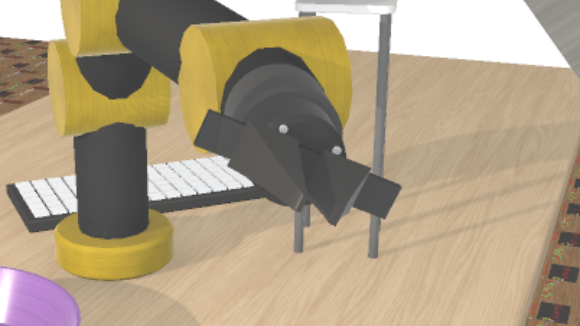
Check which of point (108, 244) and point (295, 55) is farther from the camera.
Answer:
Point (108, 244)
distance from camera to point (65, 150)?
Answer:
133.4 centimeters
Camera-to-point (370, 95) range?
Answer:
162.6 centimeters
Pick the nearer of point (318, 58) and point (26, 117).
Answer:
Point (318, 58)
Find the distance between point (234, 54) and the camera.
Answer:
67.7 centimeters
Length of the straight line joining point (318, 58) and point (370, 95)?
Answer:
93.7 centimeters
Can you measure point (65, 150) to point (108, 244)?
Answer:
41.4 centimeters
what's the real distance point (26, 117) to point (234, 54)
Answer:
88.1 centimeters
